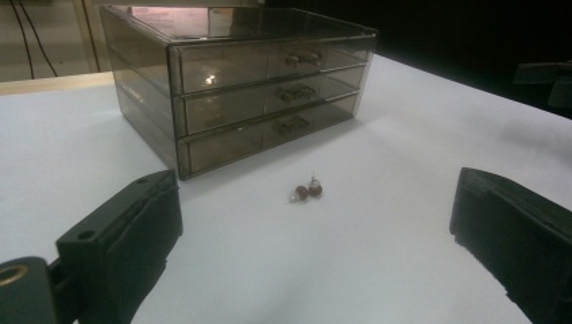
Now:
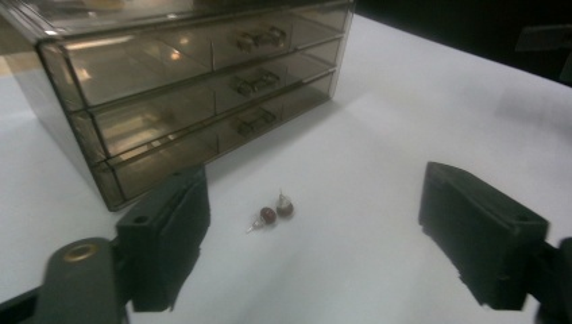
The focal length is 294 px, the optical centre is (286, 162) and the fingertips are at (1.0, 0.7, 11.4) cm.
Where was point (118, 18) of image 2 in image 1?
[209, 35]
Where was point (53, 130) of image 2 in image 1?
[135, 122]
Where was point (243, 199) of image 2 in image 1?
[282, 181]
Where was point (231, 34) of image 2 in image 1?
[282, 52]
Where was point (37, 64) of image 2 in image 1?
[160, 61]
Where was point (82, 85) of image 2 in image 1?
[183, 78]
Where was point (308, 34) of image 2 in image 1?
[336, 60]
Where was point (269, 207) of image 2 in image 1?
[303, 185]
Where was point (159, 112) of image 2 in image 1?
[224, 107]
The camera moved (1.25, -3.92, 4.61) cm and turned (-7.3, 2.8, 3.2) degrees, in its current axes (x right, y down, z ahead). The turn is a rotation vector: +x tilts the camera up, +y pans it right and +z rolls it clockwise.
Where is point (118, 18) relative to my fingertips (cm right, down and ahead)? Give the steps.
Same point in image 1: (209, 35)
Lens distortion: small
With the camera's turn undone = (209, 35) rotated by (7.3, -2.8, -3.2) degrees = (179, -9)
Disparity in x = 179 − 118 = 61 px
Pixels from centre = 179 − 286 = -107 px
Depth = (focal length × move right − pixels from centre × move ahead) / disparity = (294 × 1.25 − (-107) × 4.61) / 61 = (367.5 − (-493.27)) / 61 = 860.77 / 61 = 14.1 cm
Right of the camera ≈ -8.2 cm
Down from the camera ≈ -7.0 cm
From the fingertips = (right, down, depth) − fingertips = (-8.2, -7.0, 14.1) − (1.0, 0.7, 11.4) = (-9.2, -7.7, 2.7) cm
Between the fingers? no
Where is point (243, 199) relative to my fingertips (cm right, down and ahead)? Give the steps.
Same point in image 1: (282, 181)
Lens distortion: small
With the camera's turn undone = (282, 181) rotated by (7.3, -2.8, -3.2) degrees = (268, 144)
Disparity in y = 144 − 199 = -55 px
Pixels from centre = 144 − 162 = -18 px
Depth = (focal length × move down − pixels from centre × move ahead) / disparity = (294 × (-3.92) − (-18) × 4.61) / (-55) = (-1152.48 − (-82.98)) / (-55) = -1069.5 / (-55) = 19.4 cm
Right of the camera = (x − centre x) × depth / focal length = (243 − 286) × 19.4 / 294 = -2.8 cm
Down from the camera = (y − centre y) × depth / focal length = (199 − 162) × 19.4 / 294 = 2.4 cm
From the fingertips = (right, down, depth) − fingertips = (-2.8, 2.4, 19.4) − (1.0, 0.7, 11.4) = (-3.8, 1.7, 8.0) cm
Between the fingers? no
